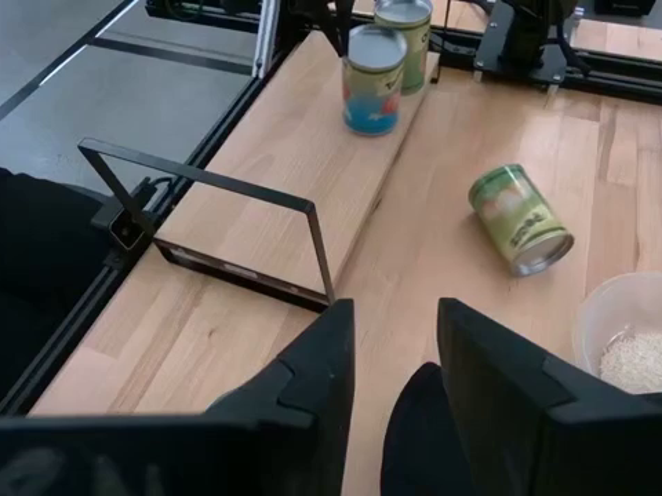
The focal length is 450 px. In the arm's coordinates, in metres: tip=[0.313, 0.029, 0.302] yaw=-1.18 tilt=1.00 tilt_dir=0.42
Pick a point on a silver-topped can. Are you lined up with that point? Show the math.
Silver-topped can: at (377, 42)
Where the gripper would land if lowered vertically: (386, 481)
Offset right in the picture: about 0.001 m
Offset up in the picture: about 0.400 m
Picture right, in the arm's axes = (cos(yaw), sin(yaw)) = (cos(-1.18), sin(-1.18)) = (0.381, -0.925)
Picture up, in the arm's axes = (-sin(yaw), cos(yaw)) = (0.925, 0.381)
Move = offset right * picture right + offset up * picture up = 0.001 * (0.381, -0.925) + 0.400 * (0.925, 0.381) = (0.370, 0.151) m
Goal = tip + move = (0.313, 0.029) + (0.370, 0.151) = (0.683, 0.180) m
Distance to move = sqrt(0.370^2 + 0.151^2) = 0.400 m
Lined up (within 0.02 m)? 0.400 >= 0.02, so no
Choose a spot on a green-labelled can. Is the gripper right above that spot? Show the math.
Green-labelled can: at (530, 234)
Where the gripper would land if lowered vertically: (386, 481)
Offset right in the picture: about 0.142 m
Offset up in the picture: about 0.212 m
Picture right, in the arm's axes = (cos(yaw), sin(yaw)) = (cos(-1.18), sin(-1.18)) = (0.381, -0.925)
Picture up, in the arm's axes = (-sin(yaw), cos(yaw)) = (0.925, 0.381)
Move = offset right * picture right + offset up * picture up = 0.142 * (0.381, -0.925) + 0.212 * (0.925, 0.381) = (0.250, -0.051) m
Goal = tip + move = (0.313, 0.029) + (0.250, -0.051) = (0.563, -0.022) m
Distance to move = sqrt(0.250^2 + (-0.051)^2) = 0.255 m
Lined up (within 0.02 m)? 0.255 >= 0.02, so no
